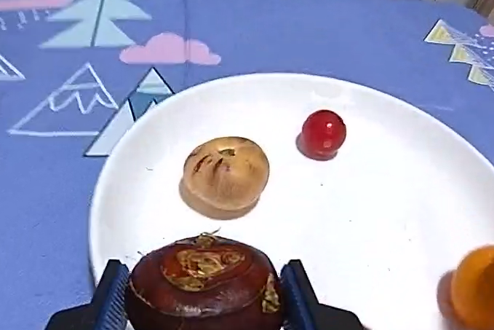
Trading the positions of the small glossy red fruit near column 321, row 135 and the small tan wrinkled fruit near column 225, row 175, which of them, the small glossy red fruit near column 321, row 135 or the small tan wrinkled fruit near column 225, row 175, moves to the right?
the small tan wrinkled fruit
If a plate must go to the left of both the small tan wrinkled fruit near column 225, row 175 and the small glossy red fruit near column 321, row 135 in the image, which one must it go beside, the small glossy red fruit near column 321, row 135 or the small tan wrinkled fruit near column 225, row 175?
the small tan wrinkled fruit
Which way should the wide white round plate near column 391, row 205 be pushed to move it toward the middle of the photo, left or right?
left
